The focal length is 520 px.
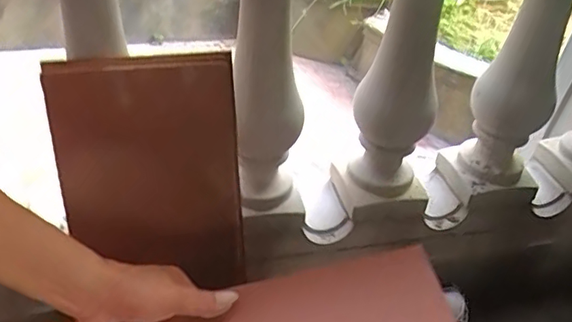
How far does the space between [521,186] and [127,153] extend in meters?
0.626

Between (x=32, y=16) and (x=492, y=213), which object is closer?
(x=492, y=213)

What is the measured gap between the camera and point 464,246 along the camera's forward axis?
862mm

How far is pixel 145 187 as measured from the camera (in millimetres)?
634

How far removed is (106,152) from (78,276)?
19.4 centimetres

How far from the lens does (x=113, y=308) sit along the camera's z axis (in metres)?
0.460

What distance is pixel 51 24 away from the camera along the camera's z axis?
2017 mm

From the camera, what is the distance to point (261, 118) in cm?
73.4

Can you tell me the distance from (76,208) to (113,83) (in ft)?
0.498

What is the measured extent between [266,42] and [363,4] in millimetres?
1275

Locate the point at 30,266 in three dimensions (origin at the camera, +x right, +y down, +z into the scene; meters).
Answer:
(-0.212, 0.088, 0.434)

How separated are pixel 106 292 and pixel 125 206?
0.187m

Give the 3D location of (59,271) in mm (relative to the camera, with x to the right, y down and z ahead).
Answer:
(-192, 94, 444)

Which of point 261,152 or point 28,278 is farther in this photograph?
point 261,152

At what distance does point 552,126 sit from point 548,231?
0.604ft

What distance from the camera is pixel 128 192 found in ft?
2.064

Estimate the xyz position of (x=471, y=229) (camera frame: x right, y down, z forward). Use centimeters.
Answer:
(30.1, 11.1, 84.7)

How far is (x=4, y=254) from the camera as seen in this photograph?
42.7 cm

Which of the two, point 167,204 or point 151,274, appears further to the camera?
point 167,204

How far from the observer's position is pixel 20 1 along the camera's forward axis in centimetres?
196.7

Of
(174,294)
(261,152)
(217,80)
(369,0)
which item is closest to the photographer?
(174,294)

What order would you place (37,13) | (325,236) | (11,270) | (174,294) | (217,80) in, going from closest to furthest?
(11,270)
(174,294)
(217,80)
(325,236)
(37,13)

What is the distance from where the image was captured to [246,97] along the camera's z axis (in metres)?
0.724
